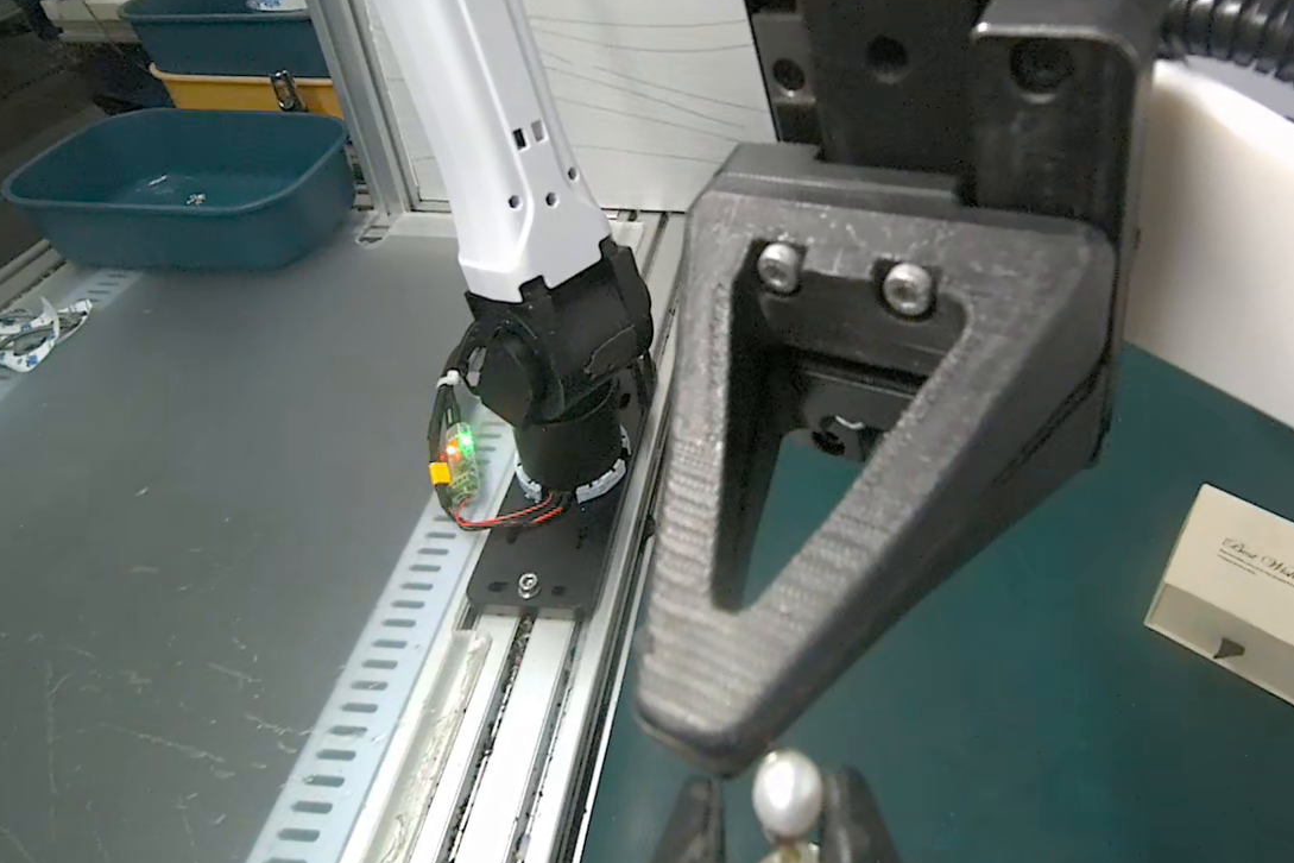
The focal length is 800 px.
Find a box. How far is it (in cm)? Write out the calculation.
Location: (1250, 599)
Edges: (1227, 669), (1292, 522)
Size in the image = sqrt((1292 - 1227)^2 + (669 - 522)^2) = 161 px
Physical size: about 9.1 cm
Depth = focal length * physical size / size in the image = 800 * 9.1 / 161 = 45.2 cm
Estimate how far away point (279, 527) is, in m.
0.485
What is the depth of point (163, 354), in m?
0.610
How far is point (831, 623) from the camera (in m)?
0.103
